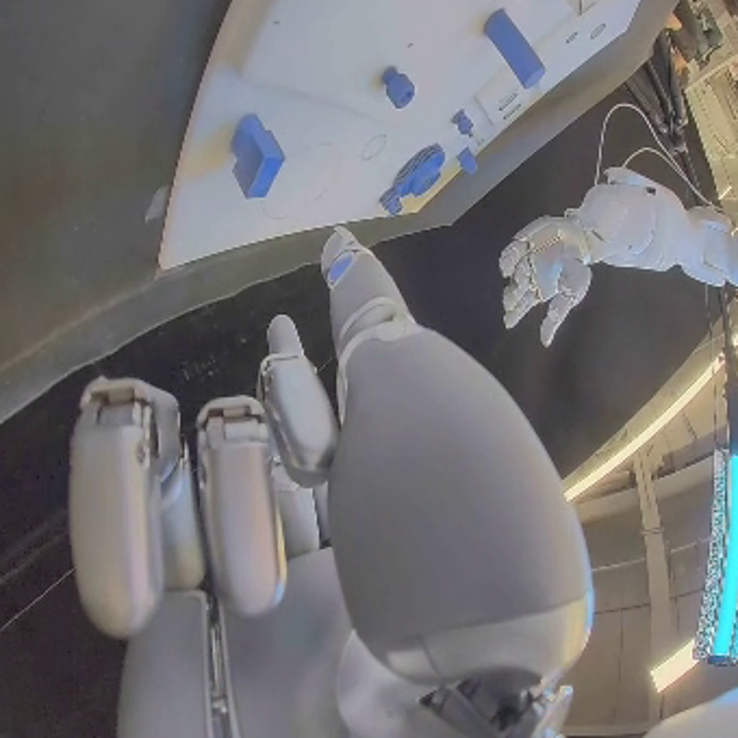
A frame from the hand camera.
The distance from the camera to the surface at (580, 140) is 22 inches.
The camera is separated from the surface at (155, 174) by 4 inches.
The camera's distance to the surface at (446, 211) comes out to 24 inches.
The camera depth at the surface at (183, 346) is 25 inches.
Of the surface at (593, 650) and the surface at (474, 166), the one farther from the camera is the surface at (593, 650).
